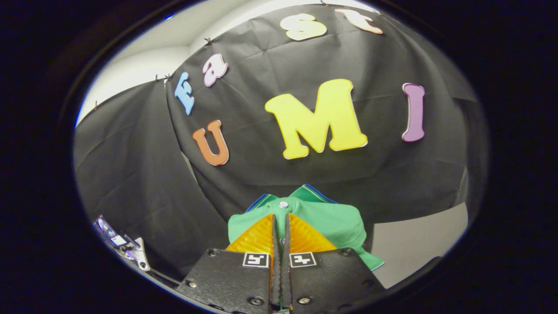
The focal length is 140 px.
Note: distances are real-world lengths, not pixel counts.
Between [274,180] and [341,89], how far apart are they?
589 mm

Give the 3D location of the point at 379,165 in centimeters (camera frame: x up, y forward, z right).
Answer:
(-3.6, 51.0, 42.4)

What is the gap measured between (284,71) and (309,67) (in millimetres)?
105

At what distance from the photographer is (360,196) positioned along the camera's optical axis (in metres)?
0.603

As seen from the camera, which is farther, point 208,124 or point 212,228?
point 212,228

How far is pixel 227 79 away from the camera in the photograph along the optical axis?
22.94 inches

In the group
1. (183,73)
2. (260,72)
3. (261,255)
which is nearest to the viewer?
(261,255)

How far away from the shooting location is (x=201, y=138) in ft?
2.677

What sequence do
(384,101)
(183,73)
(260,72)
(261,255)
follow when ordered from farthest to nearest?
(183,73)
(260,72)
(384,101)
(261,255)

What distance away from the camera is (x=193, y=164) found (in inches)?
35.57

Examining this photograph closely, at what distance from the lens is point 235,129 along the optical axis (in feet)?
2.258

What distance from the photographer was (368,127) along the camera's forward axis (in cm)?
46.0

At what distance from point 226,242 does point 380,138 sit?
1.479m

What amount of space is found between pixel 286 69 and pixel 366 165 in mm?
575

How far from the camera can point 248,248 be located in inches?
3.01

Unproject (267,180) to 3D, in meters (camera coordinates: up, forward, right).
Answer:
(-0.135, 0.748, -0.084)

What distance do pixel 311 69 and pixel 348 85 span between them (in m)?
0.162

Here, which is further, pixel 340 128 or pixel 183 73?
pixel 183 73

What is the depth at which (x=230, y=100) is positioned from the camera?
63.6 centimetres

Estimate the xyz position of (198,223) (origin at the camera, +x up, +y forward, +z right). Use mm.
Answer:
(-609, 860, -688)

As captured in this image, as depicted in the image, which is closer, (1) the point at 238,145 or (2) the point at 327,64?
(2) the point at 327,64

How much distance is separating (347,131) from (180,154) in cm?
109.7

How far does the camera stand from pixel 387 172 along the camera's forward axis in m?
0.510
